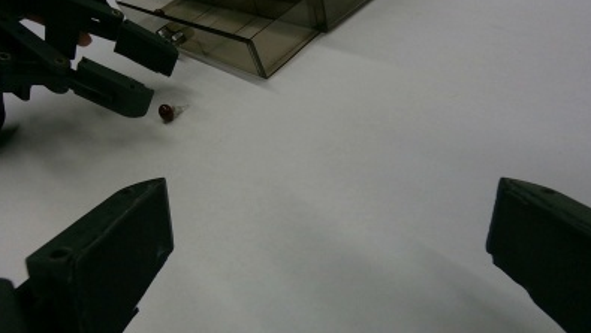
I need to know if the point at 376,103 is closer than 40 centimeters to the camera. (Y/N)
Y
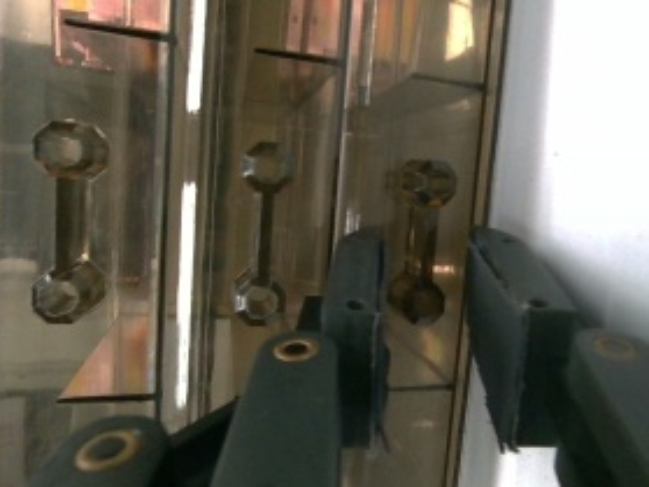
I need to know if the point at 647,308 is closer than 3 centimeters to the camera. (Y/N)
N
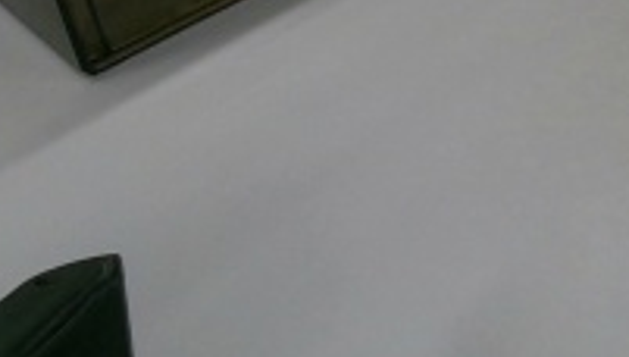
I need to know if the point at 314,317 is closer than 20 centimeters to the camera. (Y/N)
Y
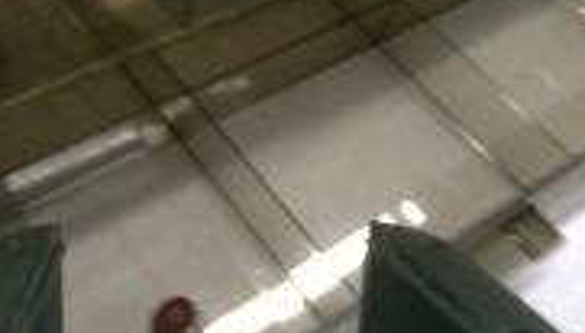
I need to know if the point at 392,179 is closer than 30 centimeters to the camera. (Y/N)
Y
